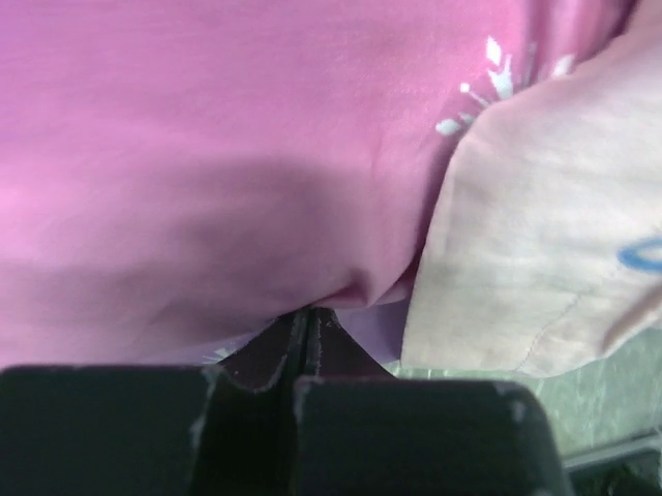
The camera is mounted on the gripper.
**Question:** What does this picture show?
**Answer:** A close view of a dark gripper at a piece of pink fabric with small white designs, with a cream-coloured cloth beside it.

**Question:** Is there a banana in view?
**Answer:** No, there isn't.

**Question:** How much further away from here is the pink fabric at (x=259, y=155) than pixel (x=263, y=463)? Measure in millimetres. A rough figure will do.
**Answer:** 55

